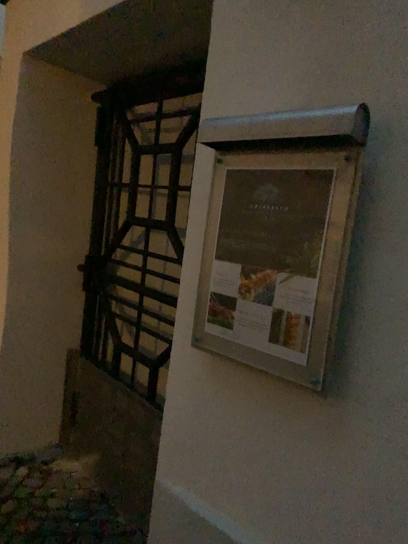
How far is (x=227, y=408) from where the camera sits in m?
1.17

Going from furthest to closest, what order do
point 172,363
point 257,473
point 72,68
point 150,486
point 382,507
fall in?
point 72,68 > point 150,486 > point 172,363 > point 257,473 > point 382,507

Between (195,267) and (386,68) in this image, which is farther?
(195,267)

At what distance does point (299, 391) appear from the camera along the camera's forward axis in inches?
40.5

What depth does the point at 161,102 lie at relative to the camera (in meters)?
2.16

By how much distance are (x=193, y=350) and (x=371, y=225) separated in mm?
580

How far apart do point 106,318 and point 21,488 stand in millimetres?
914

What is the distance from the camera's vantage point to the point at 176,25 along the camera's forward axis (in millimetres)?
1688

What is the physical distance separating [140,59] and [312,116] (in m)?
1.40

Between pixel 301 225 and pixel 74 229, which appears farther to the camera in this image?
pixel 74 229

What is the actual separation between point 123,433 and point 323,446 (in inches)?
52.6

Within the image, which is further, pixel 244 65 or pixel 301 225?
pixel 244 65

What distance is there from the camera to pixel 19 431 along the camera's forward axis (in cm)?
249

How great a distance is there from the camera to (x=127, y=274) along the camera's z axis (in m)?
2.35

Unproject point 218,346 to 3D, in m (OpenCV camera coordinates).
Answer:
(0.04, 0.20, 1.13)

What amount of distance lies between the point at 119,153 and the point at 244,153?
1.54m

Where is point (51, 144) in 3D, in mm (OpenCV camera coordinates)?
(-798, -637, 2365)

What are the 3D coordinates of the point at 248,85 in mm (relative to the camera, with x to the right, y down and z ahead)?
(114, -454, 1132)

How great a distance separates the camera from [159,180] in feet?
7.16

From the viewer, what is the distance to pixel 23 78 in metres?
2.26

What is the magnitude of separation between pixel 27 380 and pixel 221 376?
168 centimetres

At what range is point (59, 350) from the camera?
2.56 m

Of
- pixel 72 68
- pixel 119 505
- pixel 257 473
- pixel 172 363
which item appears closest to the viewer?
pixel 257 473
